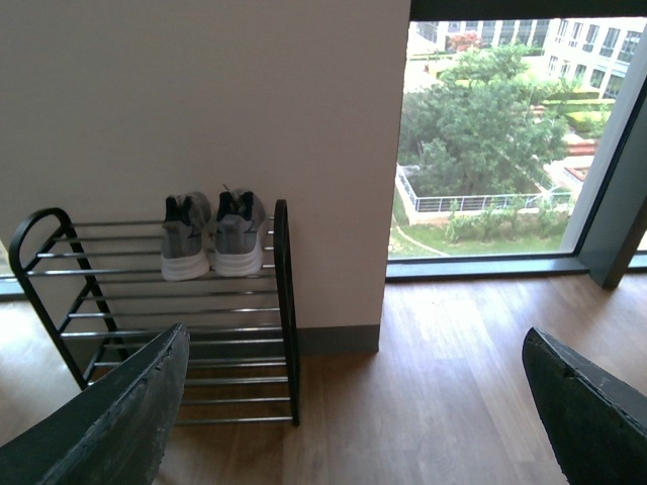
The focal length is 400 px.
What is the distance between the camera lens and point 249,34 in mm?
584

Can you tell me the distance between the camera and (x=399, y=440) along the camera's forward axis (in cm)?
88.8

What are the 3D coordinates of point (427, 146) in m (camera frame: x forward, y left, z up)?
(1.182, -0.304, 0.298)

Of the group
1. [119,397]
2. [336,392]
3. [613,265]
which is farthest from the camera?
[613,265]

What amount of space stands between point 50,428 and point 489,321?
1.228 m

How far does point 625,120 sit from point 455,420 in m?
0.977

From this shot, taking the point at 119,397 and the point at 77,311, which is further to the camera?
the point at 77,311

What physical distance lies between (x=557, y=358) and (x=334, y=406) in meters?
0.932

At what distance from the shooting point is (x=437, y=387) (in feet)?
3.241

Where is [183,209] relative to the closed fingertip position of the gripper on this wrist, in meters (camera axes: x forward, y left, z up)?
(0.551, 0.235, 0.084)

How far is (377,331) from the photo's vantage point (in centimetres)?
103.5

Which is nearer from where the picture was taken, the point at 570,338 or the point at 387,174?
the point at 387,174

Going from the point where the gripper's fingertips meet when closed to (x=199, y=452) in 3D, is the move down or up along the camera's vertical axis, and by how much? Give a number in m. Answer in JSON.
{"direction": "down", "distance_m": 0.424}

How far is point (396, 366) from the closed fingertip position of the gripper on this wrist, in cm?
99.3

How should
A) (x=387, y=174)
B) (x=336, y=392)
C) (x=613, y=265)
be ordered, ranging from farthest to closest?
(x=613, y=265) → (x=336, y=392) → (x=387, y=174)

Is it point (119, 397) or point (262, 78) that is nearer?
point (119, 397)

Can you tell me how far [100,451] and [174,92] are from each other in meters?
0.653

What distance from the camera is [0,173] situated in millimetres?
685

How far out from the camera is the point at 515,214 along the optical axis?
1321mm

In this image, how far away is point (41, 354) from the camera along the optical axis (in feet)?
3.512

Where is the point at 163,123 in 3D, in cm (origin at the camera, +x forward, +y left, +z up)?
(65.1, 26.1, 20.1)

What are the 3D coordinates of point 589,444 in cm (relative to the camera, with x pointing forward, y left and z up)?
(7.7, -5.2, -3.8)

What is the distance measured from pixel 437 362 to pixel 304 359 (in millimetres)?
345

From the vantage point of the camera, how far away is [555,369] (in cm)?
8.6

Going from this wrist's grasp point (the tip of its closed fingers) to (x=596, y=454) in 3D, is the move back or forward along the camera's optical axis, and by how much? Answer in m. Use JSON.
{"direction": "back", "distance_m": 0.025}

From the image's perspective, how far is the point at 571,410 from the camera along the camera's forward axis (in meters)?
0.082

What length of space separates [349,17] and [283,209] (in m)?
0.303
